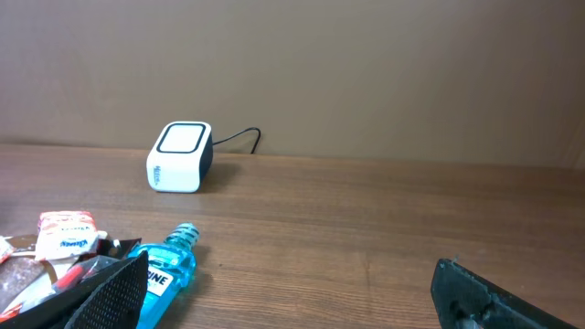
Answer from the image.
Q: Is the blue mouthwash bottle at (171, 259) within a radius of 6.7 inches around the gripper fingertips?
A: Nope
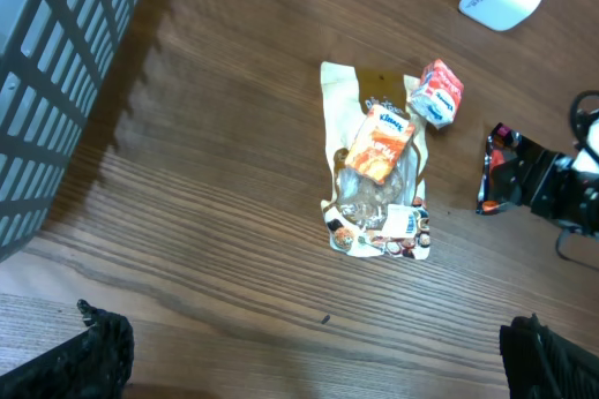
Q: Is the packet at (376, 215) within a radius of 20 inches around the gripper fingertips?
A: Yep
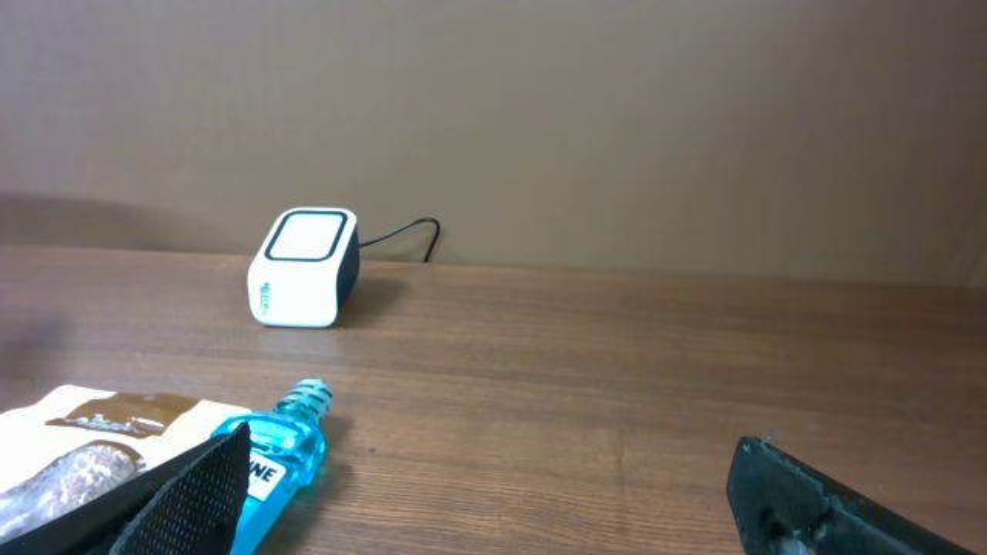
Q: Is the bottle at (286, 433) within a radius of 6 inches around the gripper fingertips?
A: Nope
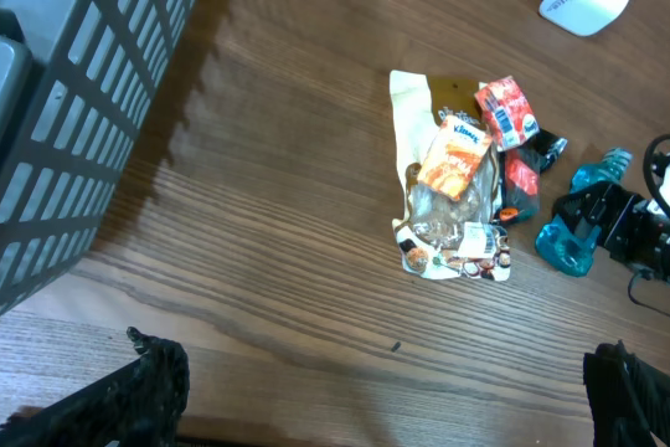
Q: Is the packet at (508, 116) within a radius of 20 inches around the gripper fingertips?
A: Yep
